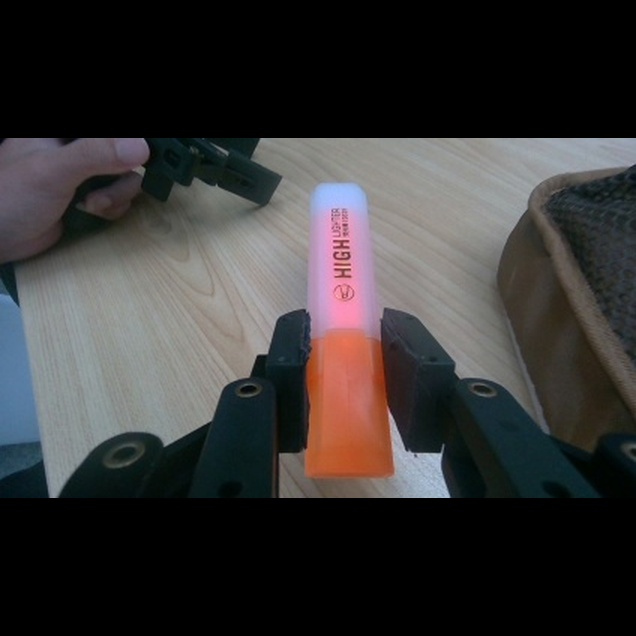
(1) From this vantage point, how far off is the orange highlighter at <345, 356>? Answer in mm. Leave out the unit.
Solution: 89
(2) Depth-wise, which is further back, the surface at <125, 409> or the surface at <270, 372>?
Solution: surface at <125, 409>
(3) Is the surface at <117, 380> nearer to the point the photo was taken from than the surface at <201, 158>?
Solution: yes
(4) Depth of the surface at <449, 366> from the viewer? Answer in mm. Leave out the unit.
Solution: 72
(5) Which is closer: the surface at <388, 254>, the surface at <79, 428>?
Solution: surface at <79, 428>
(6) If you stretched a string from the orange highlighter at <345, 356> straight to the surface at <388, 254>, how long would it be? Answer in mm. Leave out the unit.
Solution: 120
